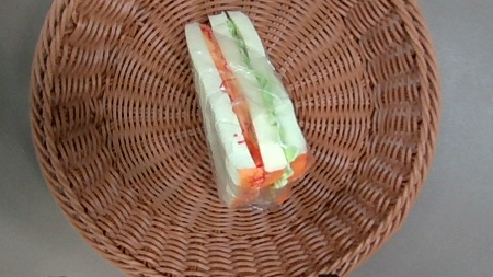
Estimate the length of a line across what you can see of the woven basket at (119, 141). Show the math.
Physical size: about 28.8 cm
Edges: (31, 100), (438, 100)
Apparent size = 438 - 31 = 407 px
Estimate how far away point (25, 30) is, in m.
0.342
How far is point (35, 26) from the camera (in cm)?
34.2
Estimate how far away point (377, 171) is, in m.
0.336
